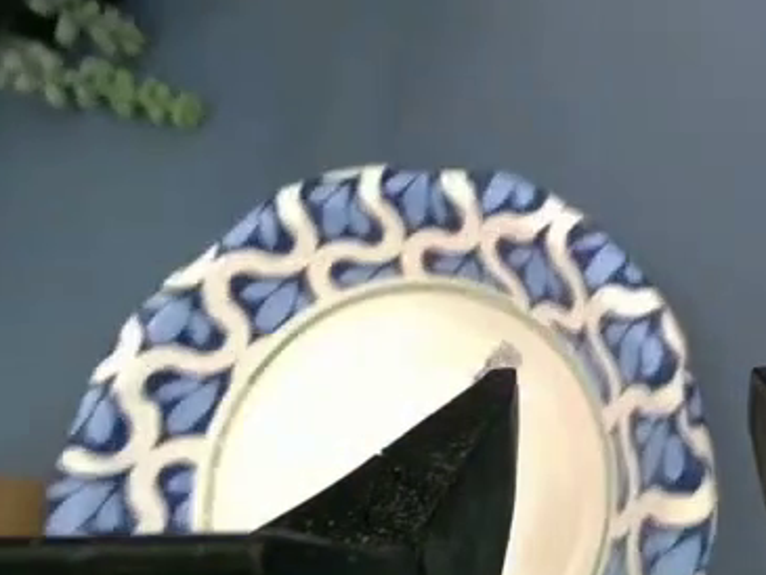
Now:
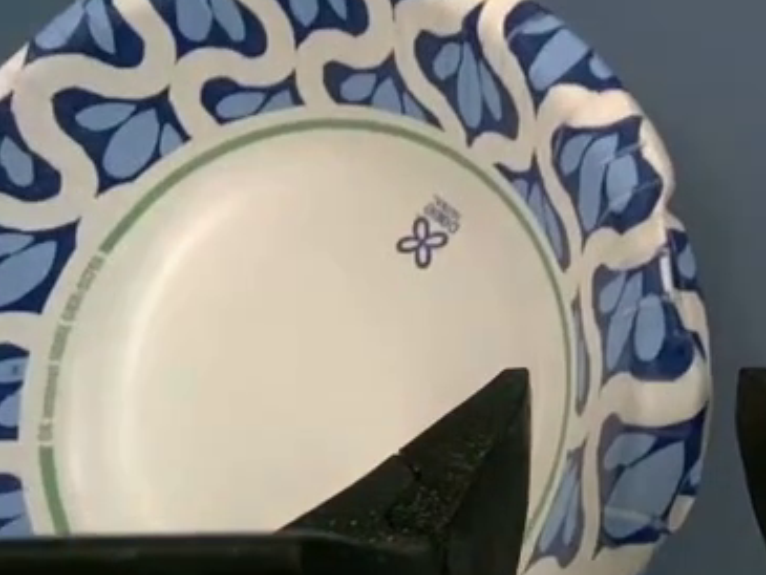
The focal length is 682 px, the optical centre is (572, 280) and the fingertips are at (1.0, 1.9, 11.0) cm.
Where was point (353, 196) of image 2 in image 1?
[435, 340]
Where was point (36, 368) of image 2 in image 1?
[201, 475]
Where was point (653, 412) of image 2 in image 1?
[678, 516]
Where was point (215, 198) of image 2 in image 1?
[330, 342]
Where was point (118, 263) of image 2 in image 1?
[258, 394]
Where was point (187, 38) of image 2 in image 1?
[327, 235]
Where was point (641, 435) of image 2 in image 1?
[671, 530]
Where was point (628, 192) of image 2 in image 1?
[656, 363]
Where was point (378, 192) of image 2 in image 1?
[456, 337]
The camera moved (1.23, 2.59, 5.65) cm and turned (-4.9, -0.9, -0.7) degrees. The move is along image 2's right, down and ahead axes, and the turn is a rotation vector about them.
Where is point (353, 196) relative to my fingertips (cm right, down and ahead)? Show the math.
In image 1: (435, 340)
Lens distortion: small
Without the rotation = (435, 340) rotated by (4.9, 0.9, 0.7) degrees = (446, 280)
Parallax in x = 446 - 353 = 93 px
Pixels from centre = 446 - 572 = -126 px
Depth = (focal length · move right - pixels from centre · move ahead) / parallax = (682 · 1.23 - (-126) · 5.65) / 93 = (838.86 - (-711.9)) / 93 = 1550.76 / 93 = 16.7 cm
Right of the camera = (x - centre x) · depth / focal length = (353 - 572) · 16.7 / 682 = -5.4 cm
Down from the camera = (y - centre y) · depth / focal length = (196 - 280) · 16.7 / 682 = -2.1 cm
Offset = (right, down, depth) - fingertips = (-5.4, -2.1, 16.7) - (1.0, 1.9, 11.0) = (-6.4, -4.0, 5.7) cm
Between the fingers? no
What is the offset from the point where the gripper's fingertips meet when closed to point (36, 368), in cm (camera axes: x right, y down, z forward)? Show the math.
In image 1: (201, 475)
Lens distortion: small
Without the rotation = (201, 475) rotated by (4.9, 0.9, 0.7) degrees = (220, 408)
Parallax in x = 220 - 36 = 184 px
Pixels from centre = 220 - 572 = -352 px
Depth = (focal length · move right - pixels from centre · move ahead) / parallax = (682 · 1.23 - (-352) · 5.65) / 184 = (838.86 - (-1988.8)) / 184 = 2827.66 / 184 = 15.4 cm
Right of the camera ≈ -12.3 cm
Down from the camera ≈ 2.0 cm
Offset = (right, down, depth) - fingertips = (-12.3, 2.0, 15.4) - (1.0, 1.9, 11.0) = (-13.3, 0.1, 4.4) cm
Between the fingers? no
